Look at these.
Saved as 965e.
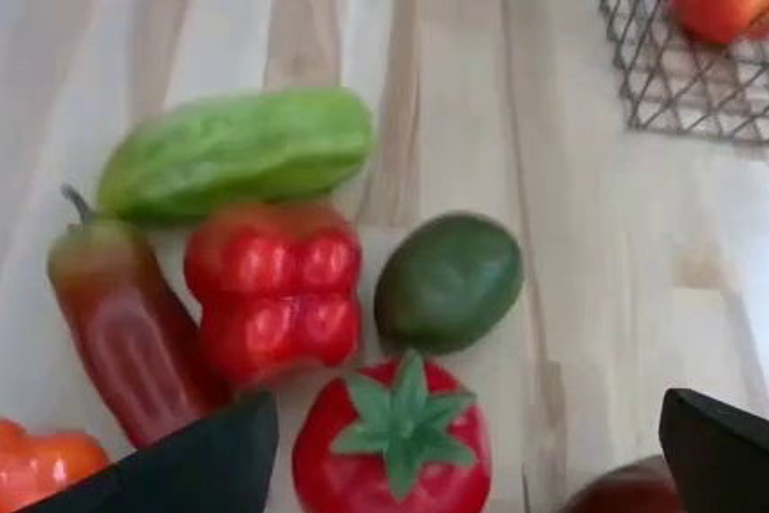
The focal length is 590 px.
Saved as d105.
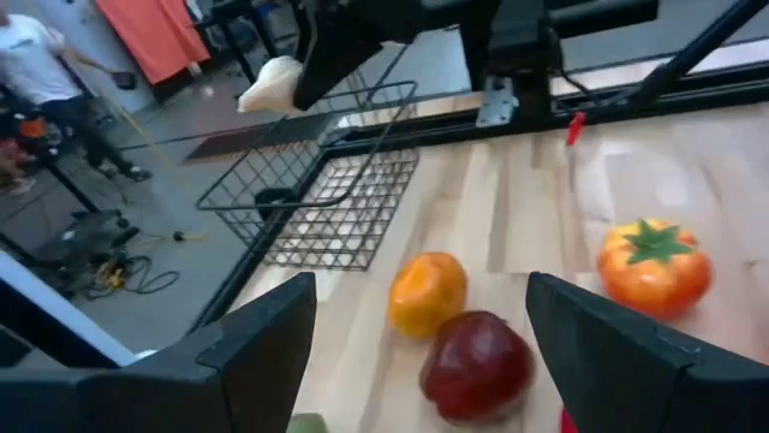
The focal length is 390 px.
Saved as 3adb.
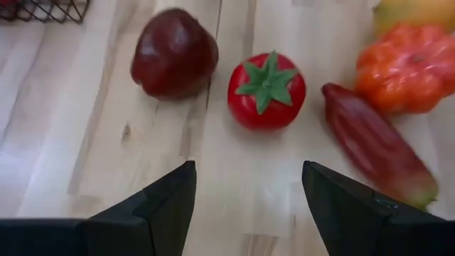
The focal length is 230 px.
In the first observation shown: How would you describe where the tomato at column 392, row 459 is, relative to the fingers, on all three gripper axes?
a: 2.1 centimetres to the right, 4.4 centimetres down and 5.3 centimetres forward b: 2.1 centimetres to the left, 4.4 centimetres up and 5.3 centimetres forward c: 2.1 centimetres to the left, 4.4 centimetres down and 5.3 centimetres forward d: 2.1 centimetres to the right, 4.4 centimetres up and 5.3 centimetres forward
c: 2.1 centimetres to the left, 4.4 centimetres down and 5.3 centimetres forward
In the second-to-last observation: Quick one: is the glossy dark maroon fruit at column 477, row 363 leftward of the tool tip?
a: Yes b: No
b: No
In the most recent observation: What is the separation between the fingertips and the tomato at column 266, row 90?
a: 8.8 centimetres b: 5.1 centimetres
a: 8.8 centimetres
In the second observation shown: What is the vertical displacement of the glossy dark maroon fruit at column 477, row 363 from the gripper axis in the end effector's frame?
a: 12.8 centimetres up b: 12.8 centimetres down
b: 12.8 centimetres down
